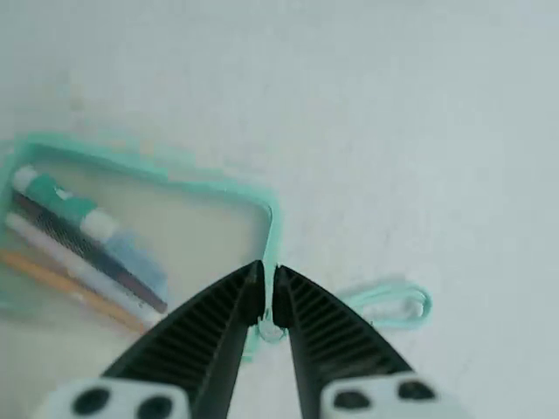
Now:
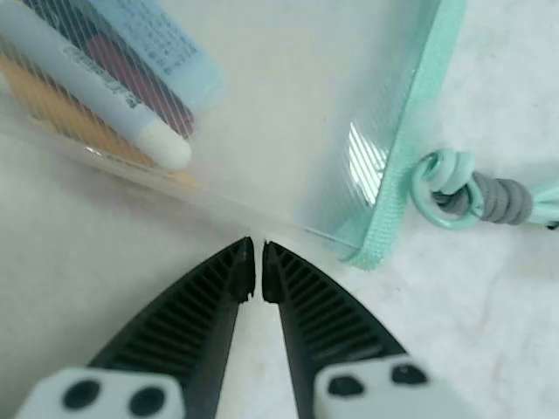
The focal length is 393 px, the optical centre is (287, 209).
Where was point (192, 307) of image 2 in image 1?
on the gripper
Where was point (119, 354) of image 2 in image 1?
on the gripper
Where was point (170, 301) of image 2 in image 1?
on the gripper
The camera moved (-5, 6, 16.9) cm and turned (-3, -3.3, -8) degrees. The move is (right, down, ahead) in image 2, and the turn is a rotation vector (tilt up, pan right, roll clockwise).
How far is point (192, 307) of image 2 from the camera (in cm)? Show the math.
In image 1: it moves with the camera, so can't triangulate
Estimated depth ~ 10.6 cm
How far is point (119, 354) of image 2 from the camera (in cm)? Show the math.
In image 1: it moves with the camera, so can't triangulate
Estimated depth ~ 8.7 cm
